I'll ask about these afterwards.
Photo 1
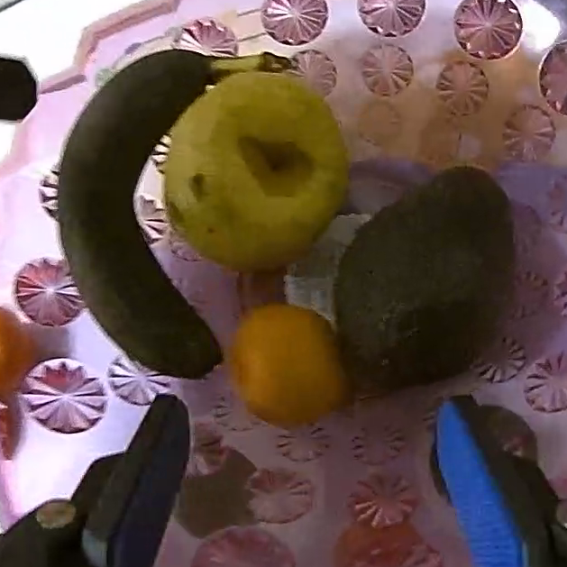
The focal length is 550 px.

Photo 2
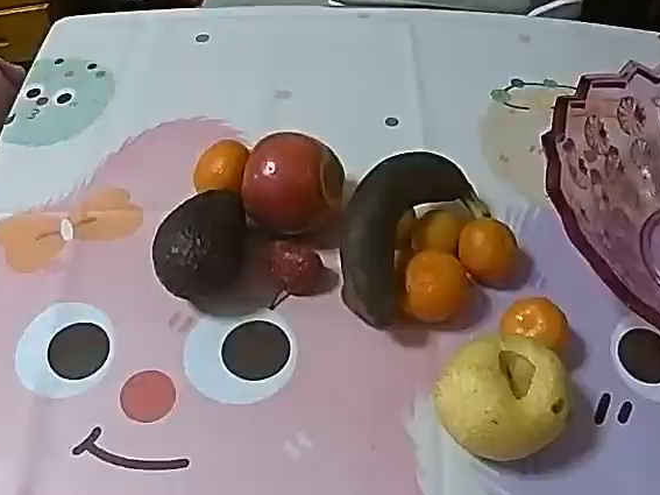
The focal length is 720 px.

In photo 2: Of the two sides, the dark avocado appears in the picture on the left.
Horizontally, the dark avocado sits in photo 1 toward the right.
